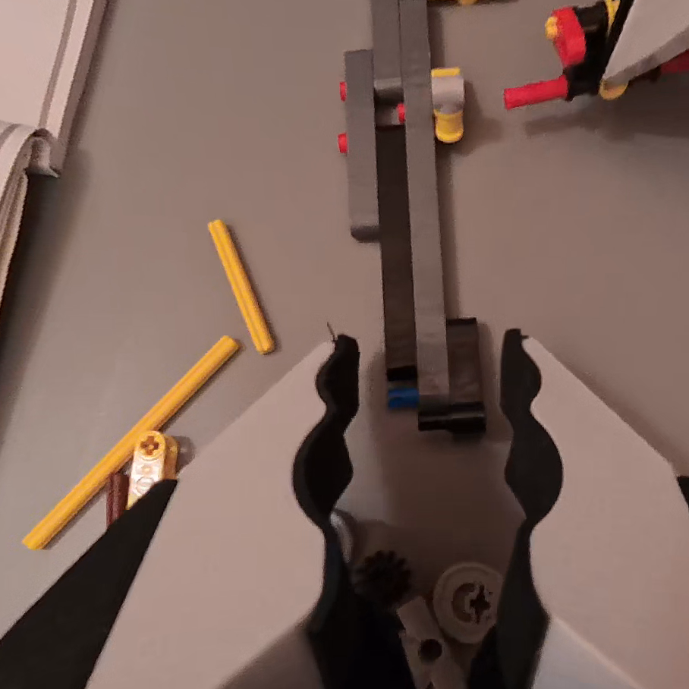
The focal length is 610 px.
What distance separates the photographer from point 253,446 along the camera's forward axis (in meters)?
0.103

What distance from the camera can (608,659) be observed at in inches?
2.37

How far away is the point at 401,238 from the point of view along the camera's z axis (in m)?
0.164

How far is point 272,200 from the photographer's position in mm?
181

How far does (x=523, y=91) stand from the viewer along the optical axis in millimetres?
160

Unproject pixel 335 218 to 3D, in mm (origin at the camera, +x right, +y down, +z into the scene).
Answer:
(0, -33, 176)

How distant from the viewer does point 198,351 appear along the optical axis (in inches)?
6.75

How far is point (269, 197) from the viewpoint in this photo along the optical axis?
18.1 centimetres

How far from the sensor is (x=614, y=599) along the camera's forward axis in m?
0.068

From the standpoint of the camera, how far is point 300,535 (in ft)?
0.273

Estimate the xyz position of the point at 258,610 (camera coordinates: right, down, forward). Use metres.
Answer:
(-0.010, 0.033, 0.073)
